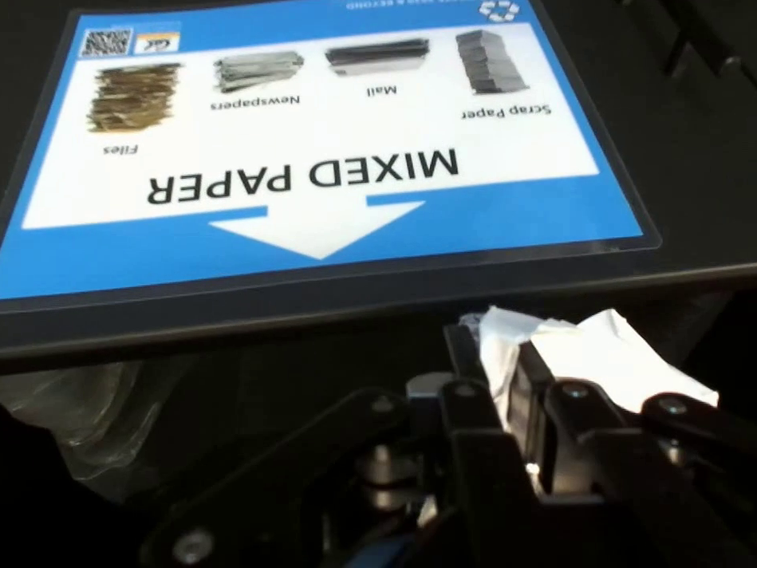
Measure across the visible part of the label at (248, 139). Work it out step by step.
True size ≈ 27.7 cm
Opposite edges: (29, 158), (584, 112)
Size in pixels = √((584 - 29)² + (158 - 112)²) = 557 px
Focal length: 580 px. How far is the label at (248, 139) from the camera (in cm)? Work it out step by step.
Depth = focal length × true size / size in pixels = 580 × 27.7 / 557 = 28.8 cm
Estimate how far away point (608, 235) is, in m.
0.25
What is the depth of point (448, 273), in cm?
24.2
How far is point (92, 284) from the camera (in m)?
0.24
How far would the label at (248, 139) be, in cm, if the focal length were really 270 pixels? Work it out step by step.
Depth = focal length × true size / size in pixels = 270 × 27.7 / 557 = 13.4 cm
